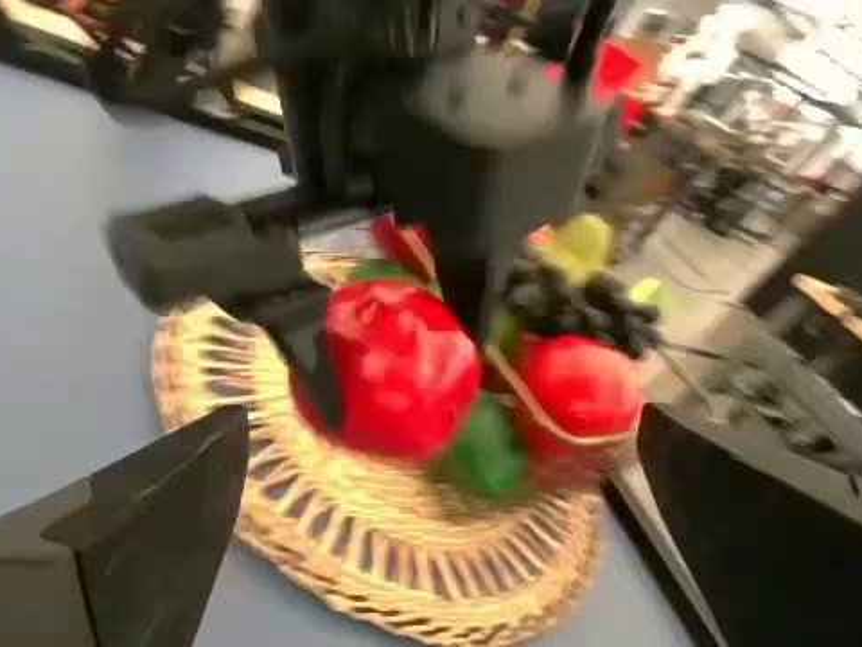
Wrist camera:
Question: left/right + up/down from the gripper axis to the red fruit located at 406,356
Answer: left by 0.1 in, down by 1.2 in

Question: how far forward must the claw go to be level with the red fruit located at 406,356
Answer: 3.9 in

